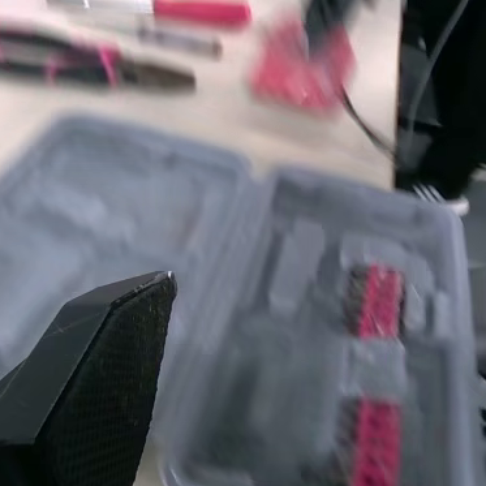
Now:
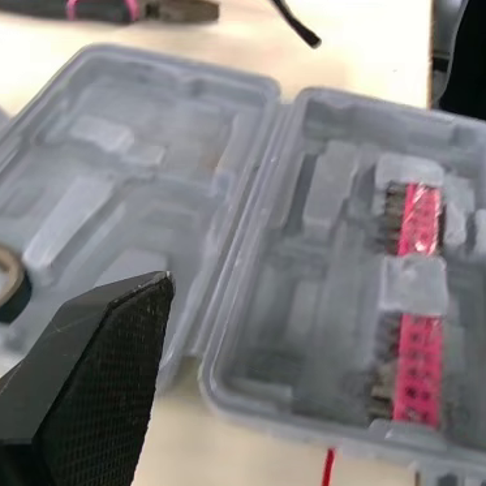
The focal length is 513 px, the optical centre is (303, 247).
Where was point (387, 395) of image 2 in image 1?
[346, 484]
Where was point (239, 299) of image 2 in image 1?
[203, 383]
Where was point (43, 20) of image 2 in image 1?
[21, 84]
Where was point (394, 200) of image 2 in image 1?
[358, 282]
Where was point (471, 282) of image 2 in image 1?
[429, 364]
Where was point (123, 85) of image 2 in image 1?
[97, 155]
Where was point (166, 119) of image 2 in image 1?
[138, 191]
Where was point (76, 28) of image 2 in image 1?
[54, 96]
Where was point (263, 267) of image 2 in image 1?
[229, 348]
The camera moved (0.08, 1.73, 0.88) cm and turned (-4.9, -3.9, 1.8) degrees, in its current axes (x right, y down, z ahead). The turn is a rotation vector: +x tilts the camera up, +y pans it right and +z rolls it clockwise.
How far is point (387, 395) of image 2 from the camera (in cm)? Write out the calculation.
Match in image 1: (346, 484)
Lens distortion: small
Corrected for the turn = (346, 484) rotated by (4.9, 3.9, -1.8) degrees = (386, 432)
Shift in y = 432 − 395 = 37 px
Pixels from centre = 432 − 247 = 185 px
Depth = (focal length × move down − pixels from centre × move ahead) ÷ shift = (513 × 1.73 − 185 × 0.88) ÷ 37 = (887.49 − 162.8) ÷ 37 = 724.69 ÷ 37 = 19.6 cm
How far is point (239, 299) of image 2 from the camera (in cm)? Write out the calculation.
Match in image 1: (203, 383)
Lens distortion: small
Corrected for the turn = (203, 383) rotated by (4.9, 3.9, -1.8) degrees = (244, 338)
Shift in y = 338 − 299 = 39 px
Pixels from centre = 338 − 247 = 91 px
Depth = (focal length × move down − pixels from centre × move ahead) ÷ shift = (513 × 1.73 − 91 × 0.88) ÷ 39 = (887.49 − 80.08) ÷ 39 = 807.41 ÷ 39 = 20.7 cm
